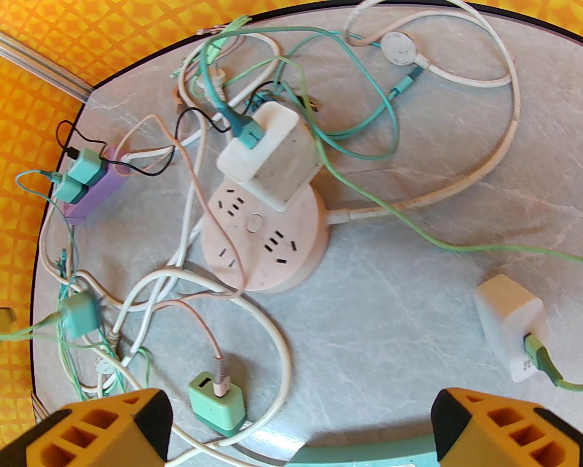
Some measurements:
Query: From the camera's perspective, if the gripper moves sideways to knock the teal adapter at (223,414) aside, is the gripper side closest to the teal adapter its left or right?
[A] right
[B] left
Result: B
Query: Rotating the picture 90 degrees counterclockwise, which would sit farther left, the teal adapter or the white charger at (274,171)?
[A] the teal adapter
[B] the white charger
Result: B
